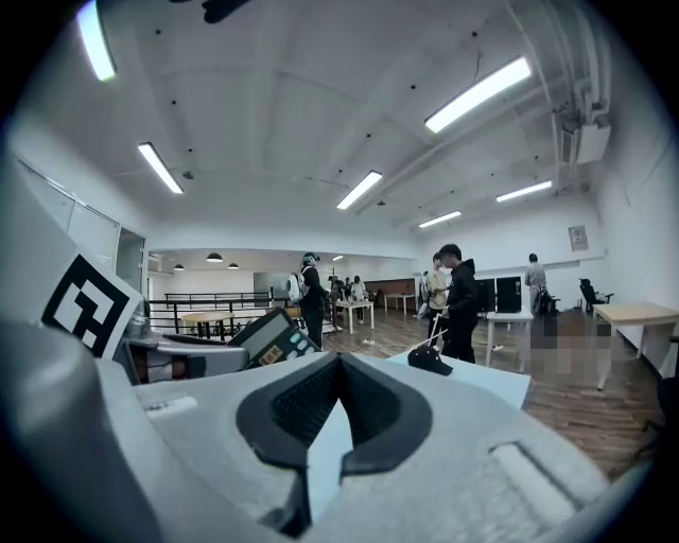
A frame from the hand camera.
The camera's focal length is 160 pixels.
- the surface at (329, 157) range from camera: 259cm
